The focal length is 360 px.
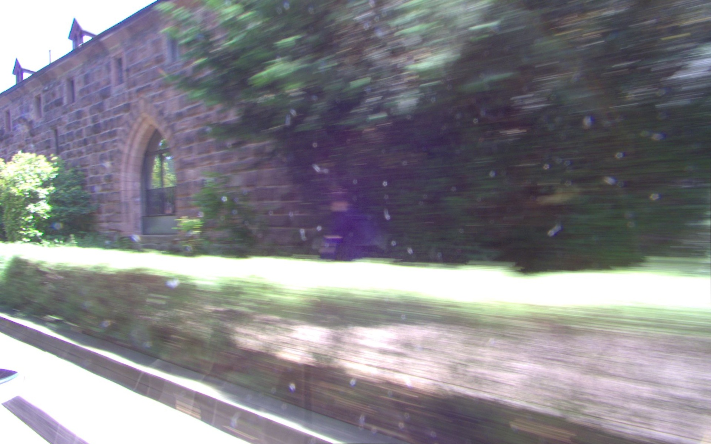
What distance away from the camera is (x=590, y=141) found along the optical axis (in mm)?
4631

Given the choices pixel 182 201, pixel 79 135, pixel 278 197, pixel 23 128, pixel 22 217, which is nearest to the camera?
pixel 278 197

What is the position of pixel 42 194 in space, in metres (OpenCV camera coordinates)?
(-12.93, -1.35, 14.98)

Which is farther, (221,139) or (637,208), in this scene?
(221,139)

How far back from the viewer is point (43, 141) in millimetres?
19102

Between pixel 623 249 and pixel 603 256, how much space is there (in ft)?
0.77

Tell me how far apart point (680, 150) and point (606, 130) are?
0.78 meters

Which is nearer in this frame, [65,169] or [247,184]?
[247,184]

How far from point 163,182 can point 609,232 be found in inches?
585

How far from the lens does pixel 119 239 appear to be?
50.1 feet

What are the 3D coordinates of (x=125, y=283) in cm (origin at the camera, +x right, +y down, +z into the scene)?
(-216, 49, 342)

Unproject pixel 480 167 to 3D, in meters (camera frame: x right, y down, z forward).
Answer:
(1.84, -0.87, 5.36)

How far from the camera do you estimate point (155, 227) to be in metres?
15.0

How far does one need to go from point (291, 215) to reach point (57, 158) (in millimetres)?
12335

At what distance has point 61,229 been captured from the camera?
15680mm

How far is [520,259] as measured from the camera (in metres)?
7.14

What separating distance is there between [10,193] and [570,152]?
20577 mm

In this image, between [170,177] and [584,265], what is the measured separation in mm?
16733

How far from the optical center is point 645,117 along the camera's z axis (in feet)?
14.1

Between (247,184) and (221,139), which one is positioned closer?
(221,139)

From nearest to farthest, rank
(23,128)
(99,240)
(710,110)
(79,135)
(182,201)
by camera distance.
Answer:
(710,110)
(182,201)
(99,240)
(79,135)
(23,128)

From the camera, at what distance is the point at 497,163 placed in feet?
17.1

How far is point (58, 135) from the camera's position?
1843 cm
